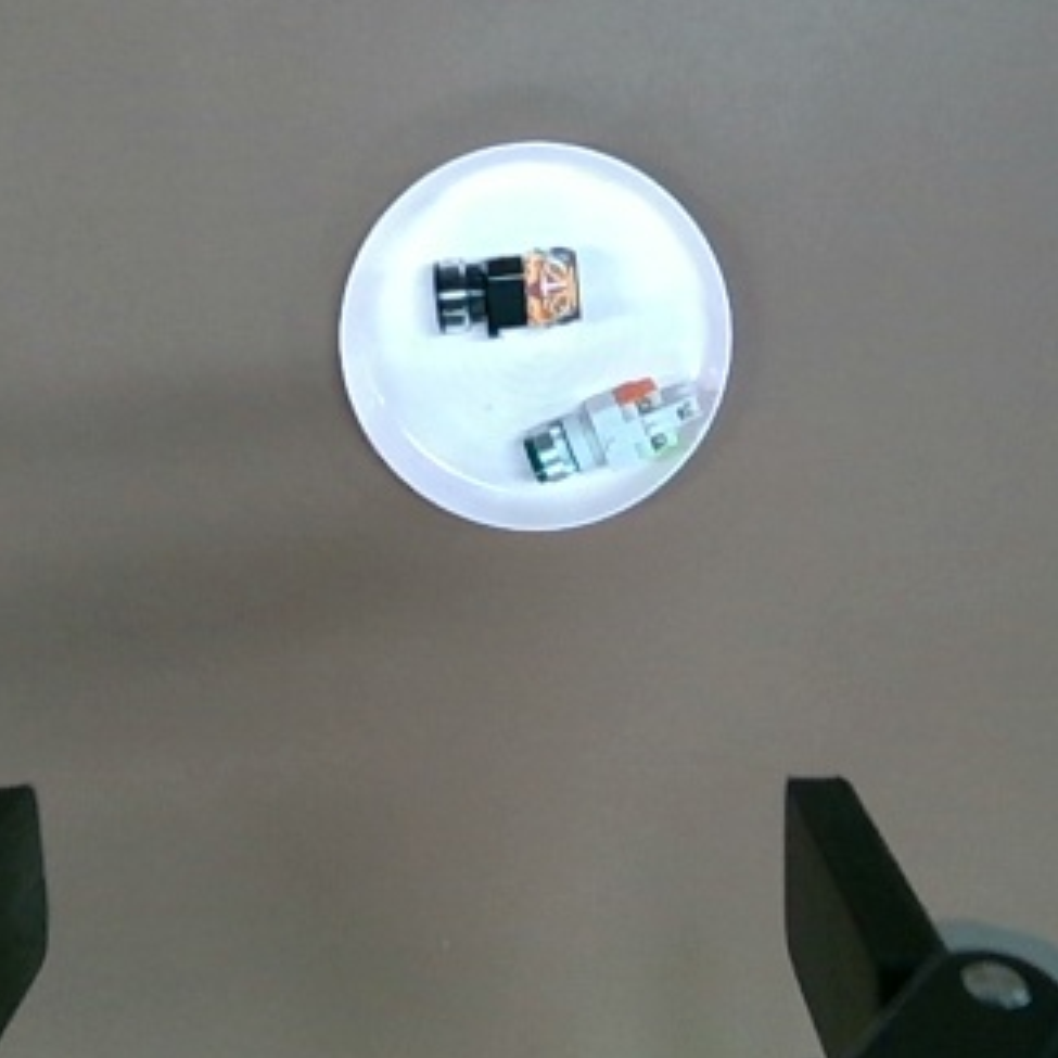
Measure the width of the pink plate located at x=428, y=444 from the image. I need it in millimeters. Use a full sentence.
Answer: Edge to edge, the pink plate located at x=428, y=444 spans 185 millimeters.
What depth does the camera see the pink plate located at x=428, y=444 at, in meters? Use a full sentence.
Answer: The camera sees the pink plate located at x=428, y=444 at a depth of 0.614 meters.
